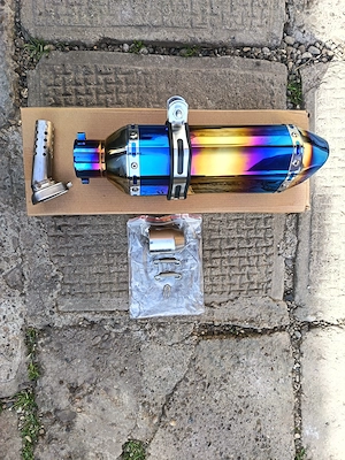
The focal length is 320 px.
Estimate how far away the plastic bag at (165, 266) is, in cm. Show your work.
Edges: (165, 215), (165, 316)
True size ≈ 19.3 cm
Size in pixels = 316 - 215 = 101 px
Depth = focal length * true size / size in pixels = 320 * 19.3 / 101 = 61.1 cm
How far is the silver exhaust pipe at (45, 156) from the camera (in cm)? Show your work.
Edges: (37, 120), (61, 195)
True size ≈ 11.7 cm
Size in pixels = sqrt((61 - 37)^2 + (195 - 120)^2) = 79 px
Depth = focal length * true size / size in pixels = 320 * 11.7 / 79 = 47.4 cm
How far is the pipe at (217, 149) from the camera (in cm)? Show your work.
Edges: (73, 149), (330, 149)
True size ≈ 37.8 cm
Size in pixels = 330 - 73 = 257 px
Depth = focal length * true size / size in pixels = 320 * 37.8 / 257 = 47.1 cm
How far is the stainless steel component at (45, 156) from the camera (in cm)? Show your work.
Edges: (37, 120), (61, 195)
True size ≈ 11.7 cm
Size in pixels = sqrt((61 - 37)^2 + (195 - 120)^2) = 79 px
Depth = focal length * true size / size in pixels = 320 * 11.7 / 79 = 47.4 cm
